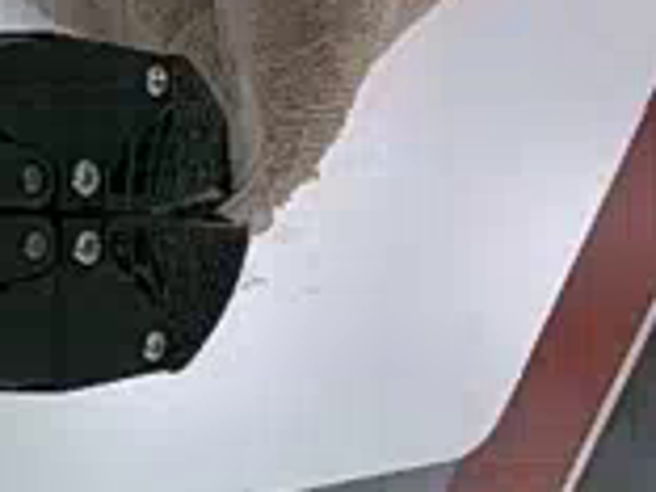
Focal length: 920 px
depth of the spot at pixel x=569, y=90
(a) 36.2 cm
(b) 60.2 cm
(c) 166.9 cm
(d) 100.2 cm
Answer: (b) 60.2 cm
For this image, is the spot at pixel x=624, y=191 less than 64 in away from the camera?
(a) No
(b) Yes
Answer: (a) No
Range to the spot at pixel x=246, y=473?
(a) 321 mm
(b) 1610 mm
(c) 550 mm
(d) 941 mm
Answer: (c) 550 mm
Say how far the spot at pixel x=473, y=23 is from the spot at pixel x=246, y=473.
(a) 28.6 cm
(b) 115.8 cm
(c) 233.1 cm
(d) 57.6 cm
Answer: (a) 28.6 cm
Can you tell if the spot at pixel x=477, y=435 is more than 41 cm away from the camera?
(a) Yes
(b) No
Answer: (a) Yes
